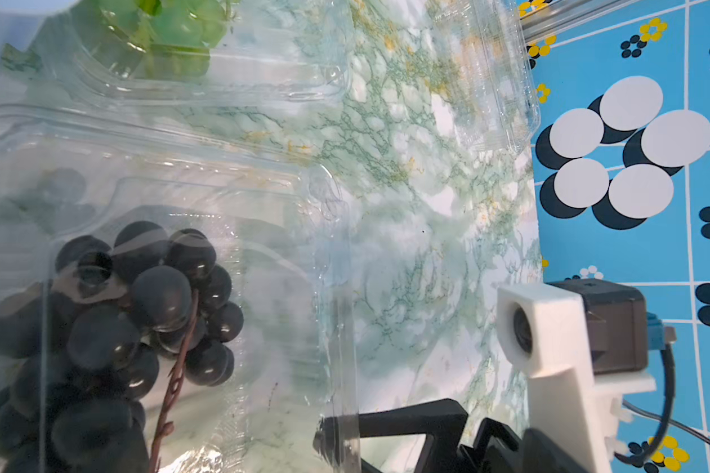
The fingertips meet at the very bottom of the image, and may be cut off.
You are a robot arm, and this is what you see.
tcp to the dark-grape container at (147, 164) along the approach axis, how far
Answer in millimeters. 112 millimeters.
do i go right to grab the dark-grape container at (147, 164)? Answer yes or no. No.
